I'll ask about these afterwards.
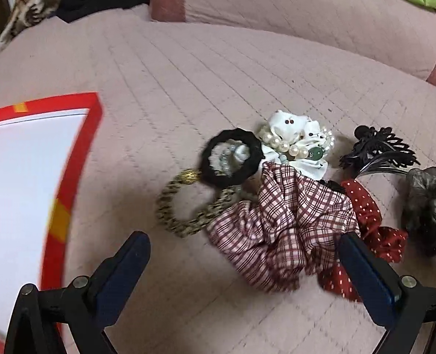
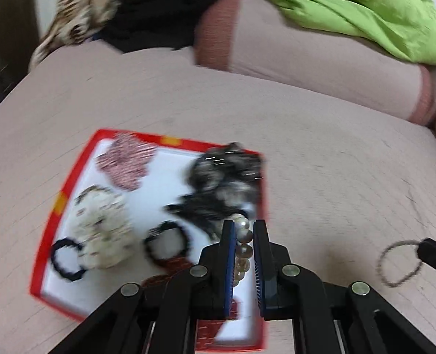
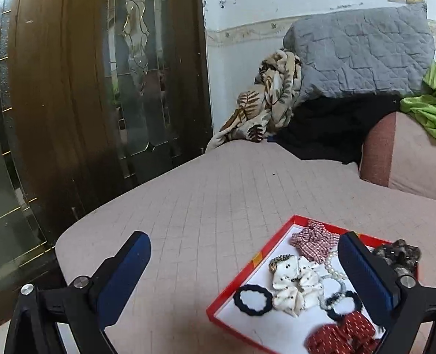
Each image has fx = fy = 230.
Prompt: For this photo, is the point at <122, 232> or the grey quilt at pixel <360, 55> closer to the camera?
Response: the point at <122, 232>

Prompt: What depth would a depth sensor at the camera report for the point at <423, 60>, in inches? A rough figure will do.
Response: about 17 inches

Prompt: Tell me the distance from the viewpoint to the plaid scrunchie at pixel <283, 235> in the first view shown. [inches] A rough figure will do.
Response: about 5 inches

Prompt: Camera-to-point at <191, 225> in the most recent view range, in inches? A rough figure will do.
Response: about 18 inches

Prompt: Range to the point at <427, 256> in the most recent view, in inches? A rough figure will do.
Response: about 11 inches

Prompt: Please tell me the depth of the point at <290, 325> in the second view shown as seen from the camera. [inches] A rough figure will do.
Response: about 8 inches

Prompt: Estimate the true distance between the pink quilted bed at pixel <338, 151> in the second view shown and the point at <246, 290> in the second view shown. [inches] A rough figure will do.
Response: about 12 inches

